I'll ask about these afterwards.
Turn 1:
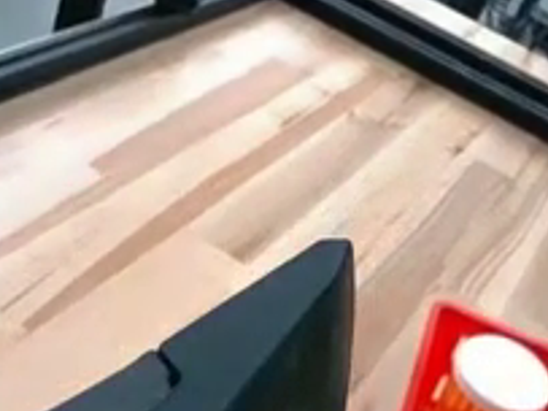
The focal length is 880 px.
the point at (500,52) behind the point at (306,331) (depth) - 76 cm
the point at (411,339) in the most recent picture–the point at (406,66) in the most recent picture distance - 36 cm
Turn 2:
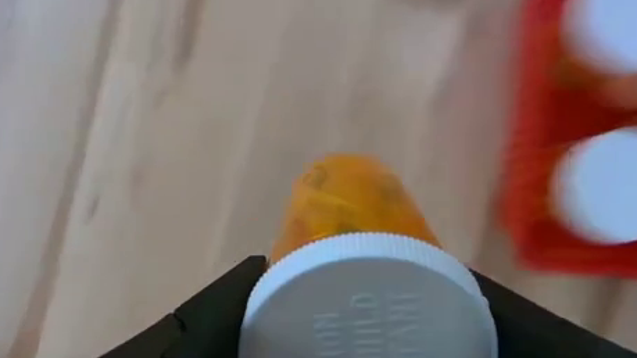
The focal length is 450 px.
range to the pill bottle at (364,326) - 7 cm
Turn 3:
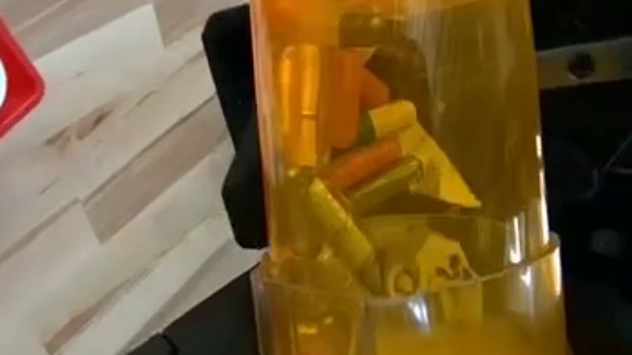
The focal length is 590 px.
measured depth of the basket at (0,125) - 27 cm
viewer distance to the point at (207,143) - 48 cm
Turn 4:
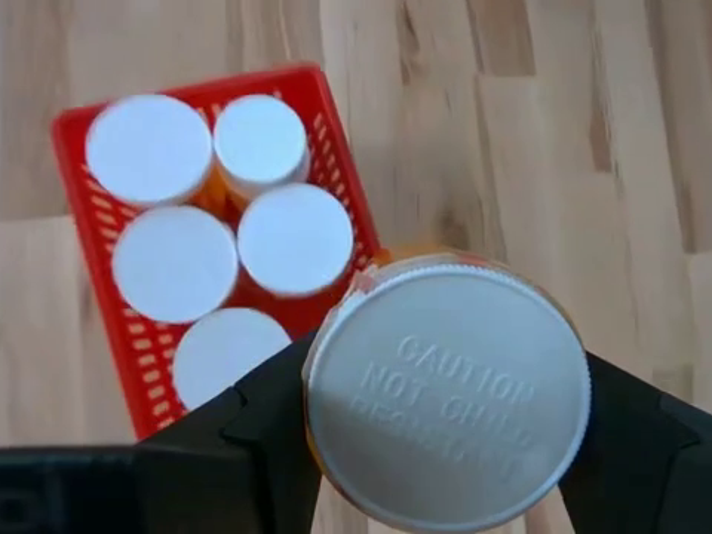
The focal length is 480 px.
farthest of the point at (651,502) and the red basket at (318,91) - The red basket at (318,91)
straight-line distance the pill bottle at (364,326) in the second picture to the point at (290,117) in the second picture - 19 cm
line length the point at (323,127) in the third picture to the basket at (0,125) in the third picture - 24 cm
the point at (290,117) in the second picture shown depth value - 25 cm
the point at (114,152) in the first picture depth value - 56 cm
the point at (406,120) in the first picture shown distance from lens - 70 cm
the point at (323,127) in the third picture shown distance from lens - 8 cm
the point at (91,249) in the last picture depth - 20 cm
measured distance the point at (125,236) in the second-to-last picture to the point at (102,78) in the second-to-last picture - 11 cm
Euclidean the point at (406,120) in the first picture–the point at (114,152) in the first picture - 25 cm
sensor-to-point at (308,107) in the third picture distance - 8 cm
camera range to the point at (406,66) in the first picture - 78 cm
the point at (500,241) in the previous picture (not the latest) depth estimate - 7 cm
